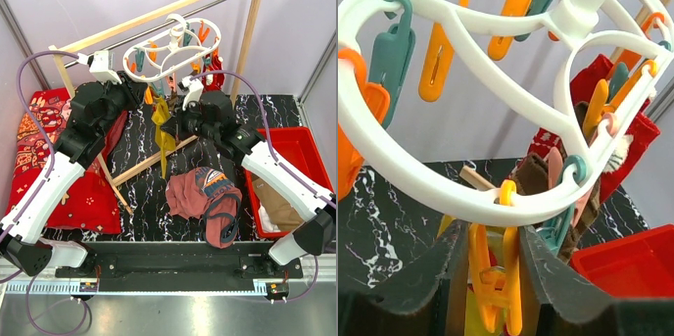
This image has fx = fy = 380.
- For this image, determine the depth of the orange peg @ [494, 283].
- As far as I can tell, the orange peg @ [494, 283] is 16.2 cm from the camera.
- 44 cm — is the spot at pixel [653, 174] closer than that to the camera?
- No
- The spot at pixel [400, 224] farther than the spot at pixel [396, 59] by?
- The depth of the spot at pixel [400, 224] exceeds that of the spot at pixel [396, 59] by 44.6 cm.
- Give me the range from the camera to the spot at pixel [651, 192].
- The camera depth at the spot at pixel [651, 192] is 92.9 cm.
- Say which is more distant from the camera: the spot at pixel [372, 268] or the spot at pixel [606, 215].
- Ranking the spot at pixel [372, 268] and the spot at pixel [606, 215] by depth, the farther comes out as the spot at pixel [606, 215].
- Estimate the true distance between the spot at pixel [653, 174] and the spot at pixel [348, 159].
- The spot at pixel [653, 174] and the spot at pixel [348, 159] sit about 87.8 cm from each other.
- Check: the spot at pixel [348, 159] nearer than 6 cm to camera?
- No
